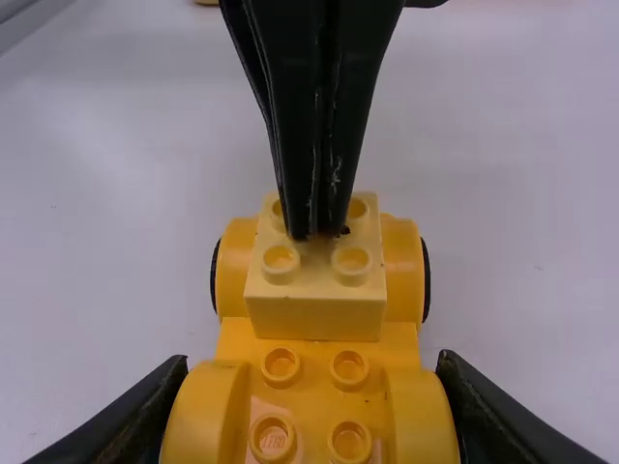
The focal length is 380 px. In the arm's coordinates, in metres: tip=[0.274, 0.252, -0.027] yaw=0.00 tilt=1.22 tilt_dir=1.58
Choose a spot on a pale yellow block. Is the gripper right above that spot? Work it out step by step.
Pale yellow block: at (314, 317)
Where the gripper would land: (313, 375)
Gap right in the image ~ 0.001 m
Gap up in the image ~ 0.007 m
Image right, in the arm's axes = (cos(yaw), sin(yaw)) = (cos(0.00), sin(0.00)) = (1.000, 0.000)
Image up, in the arm's axes = (-sin(yaw), cos(yaw)) = (0.000, 1.000)
Move = gap right * image right + gap up * image up = 0.001 * (1.000, 0.000) + 0.007 * (0.000, 1.000) = (0.001, 0.007) m
New position = tip + move = (0.274, 0.252) + (0.001, 0.007) = (0.275, 0.259) m
Distance to move = sqrt(0.001**2 + 0.007**2) = 0.007 m
Lined up (within 0.02 m)? 0.007 < 0.02, so yes
